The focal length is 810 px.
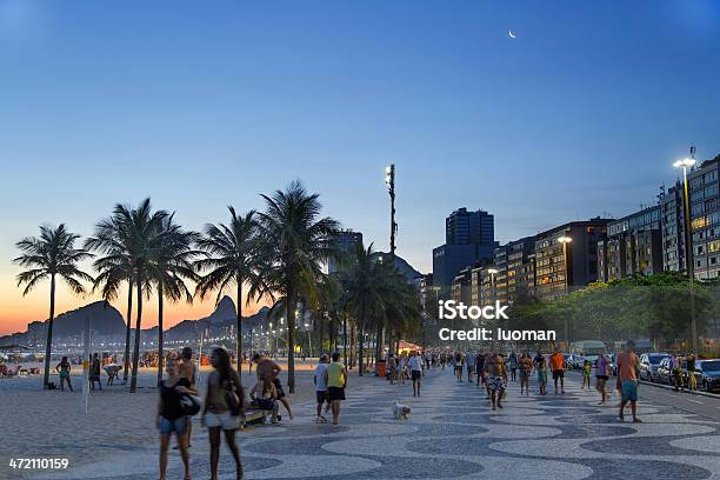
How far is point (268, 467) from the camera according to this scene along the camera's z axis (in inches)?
469

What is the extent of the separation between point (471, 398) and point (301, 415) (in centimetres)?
977

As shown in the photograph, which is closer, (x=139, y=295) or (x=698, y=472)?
(x=698, y=472)

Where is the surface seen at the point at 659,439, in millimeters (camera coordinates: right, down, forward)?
(5671, 3777, 15383)

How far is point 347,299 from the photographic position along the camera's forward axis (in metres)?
54.3

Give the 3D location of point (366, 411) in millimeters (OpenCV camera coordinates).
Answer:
(188, 4973, 23594)

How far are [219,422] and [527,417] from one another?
12341 mm

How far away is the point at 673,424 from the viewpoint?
1880cm

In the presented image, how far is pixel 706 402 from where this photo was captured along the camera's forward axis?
90.1 ft

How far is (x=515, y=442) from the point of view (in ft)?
49.0

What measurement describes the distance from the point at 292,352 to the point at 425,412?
12049mm

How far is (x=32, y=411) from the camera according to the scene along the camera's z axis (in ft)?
81.3

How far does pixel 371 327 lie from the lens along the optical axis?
197ft

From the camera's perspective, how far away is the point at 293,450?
14.1m

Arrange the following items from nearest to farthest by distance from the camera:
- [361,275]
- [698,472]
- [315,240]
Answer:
[698,472] → [315,240] → [361,275]

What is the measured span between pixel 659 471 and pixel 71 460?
8924 millimetres

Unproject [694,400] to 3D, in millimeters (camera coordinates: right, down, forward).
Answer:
(11906, 5712, 28891)

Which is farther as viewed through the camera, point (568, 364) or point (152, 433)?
point (568, 364)

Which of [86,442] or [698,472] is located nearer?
[698,472]

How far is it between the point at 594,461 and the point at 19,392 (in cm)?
3270

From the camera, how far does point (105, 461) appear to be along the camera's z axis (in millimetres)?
12781

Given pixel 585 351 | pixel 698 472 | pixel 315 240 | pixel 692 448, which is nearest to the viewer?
pixel 698 472

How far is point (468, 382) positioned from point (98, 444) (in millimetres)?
31944
